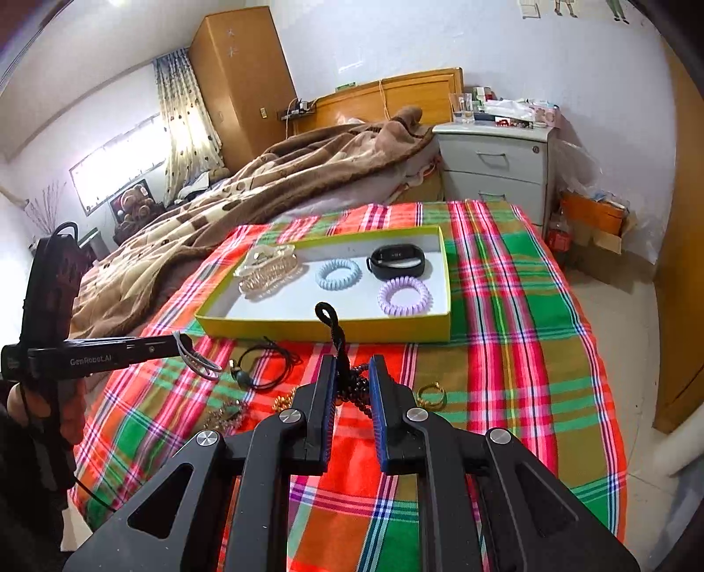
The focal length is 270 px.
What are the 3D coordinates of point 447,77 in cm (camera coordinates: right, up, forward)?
(45.3, 101.5, 89.2)

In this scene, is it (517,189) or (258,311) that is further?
(517,189)

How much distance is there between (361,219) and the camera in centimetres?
42.3

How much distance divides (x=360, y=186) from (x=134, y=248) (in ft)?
3.963

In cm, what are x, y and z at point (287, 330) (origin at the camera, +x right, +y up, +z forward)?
(-6.0, -3.3, 25.1)

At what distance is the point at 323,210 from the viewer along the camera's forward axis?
0.683 m

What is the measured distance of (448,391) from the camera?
18.5 centimetres

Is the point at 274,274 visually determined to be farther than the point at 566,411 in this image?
Yes

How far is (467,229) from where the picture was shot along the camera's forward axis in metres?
0.344

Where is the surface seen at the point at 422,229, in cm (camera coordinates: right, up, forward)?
(8.8, 8.0, 31.5)

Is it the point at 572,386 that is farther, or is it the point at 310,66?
the point at 310,66

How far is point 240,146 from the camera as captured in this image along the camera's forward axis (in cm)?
187.0

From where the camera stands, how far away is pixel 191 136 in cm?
195.7

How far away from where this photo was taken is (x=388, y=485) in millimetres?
141

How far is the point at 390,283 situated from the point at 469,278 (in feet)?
0.282

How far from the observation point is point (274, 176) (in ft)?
3.550

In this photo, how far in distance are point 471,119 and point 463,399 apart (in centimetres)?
92.9

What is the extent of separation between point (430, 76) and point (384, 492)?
1481 millimetres

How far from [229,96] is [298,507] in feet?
7.672

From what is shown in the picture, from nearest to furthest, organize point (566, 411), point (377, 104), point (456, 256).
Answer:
point (566, 411), point (456, 256), point (377, 104)

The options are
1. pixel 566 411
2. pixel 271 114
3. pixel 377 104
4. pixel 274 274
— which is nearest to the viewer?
pixel 566 411

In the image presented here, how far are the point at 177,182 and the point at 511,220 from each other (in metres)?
2.685

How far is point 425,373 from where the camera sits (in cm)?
20.2
